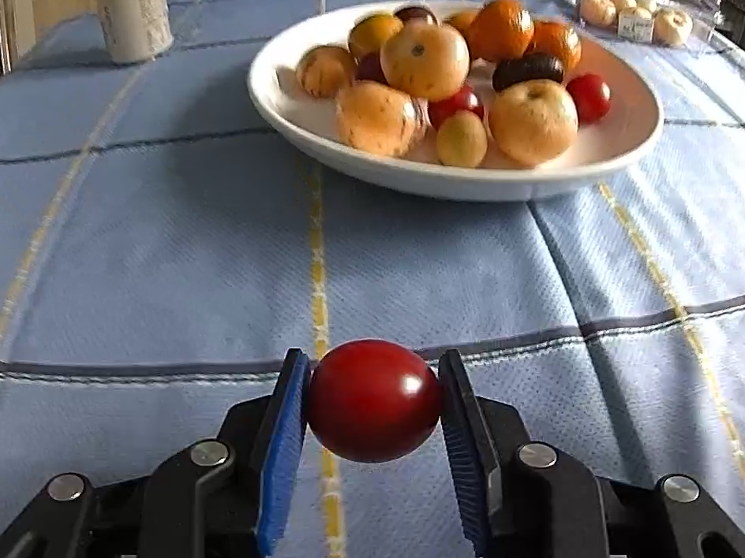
> Were the photo reflected across its vertical midline, where would the white plate at (607, 146) end up, right or left?
A. left B. right
A
> If the box drawn around the tan round fruit at (532, 117) is expanded until it covers the red tomato at (374, 402) too, which vertical edge of the box stays where it was, the left or right one?
A. right B. left
A
> Between the white plate at (607, 146) and the image centre, which has the larger pixel x-coordinate, the centre or the object?
A. the object B. the centre
A
> Suppose the red tomato at (374, 402) is rotated so it points at the tan round fruit at (532, 117). Does it then point left or right in the camera's view?
A. right B. left
A
